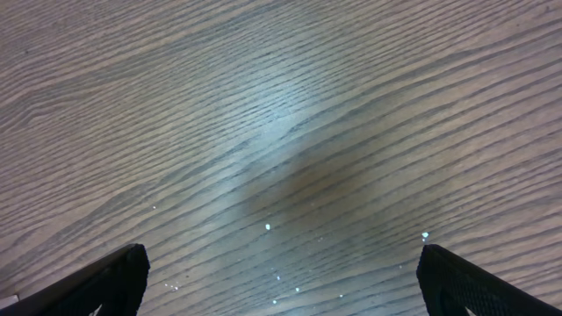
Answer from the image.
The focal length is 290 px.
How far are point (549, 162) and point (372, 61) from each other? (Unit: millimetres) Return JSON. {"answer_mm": 145}
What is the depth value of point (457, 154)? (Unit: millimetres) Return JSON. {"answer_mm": 205}
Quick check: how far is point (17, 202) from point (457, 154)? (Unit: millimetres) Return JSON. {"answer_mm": 347}
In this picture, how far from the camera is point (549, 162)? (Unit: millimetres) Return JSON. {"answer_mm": 201}
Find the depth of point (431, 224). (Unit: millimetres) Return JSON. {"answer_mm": 208}
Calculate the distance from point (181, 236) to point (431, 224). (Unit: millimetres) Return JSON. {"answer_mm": 189}
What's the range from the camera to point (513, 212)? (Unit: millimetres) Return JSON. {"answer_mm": 204}
